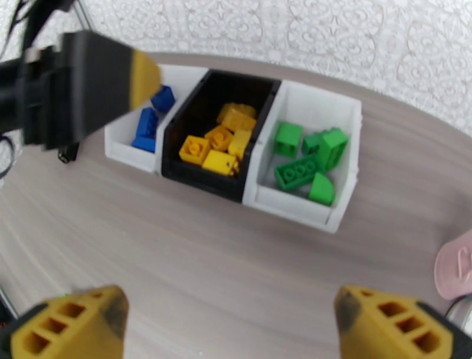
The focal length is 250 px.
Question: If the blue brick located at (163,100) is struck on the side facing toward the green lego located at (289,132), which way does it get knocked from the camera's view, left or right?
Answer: left

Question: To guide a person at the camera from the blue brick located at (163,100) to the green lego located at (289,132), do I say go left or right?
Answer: right

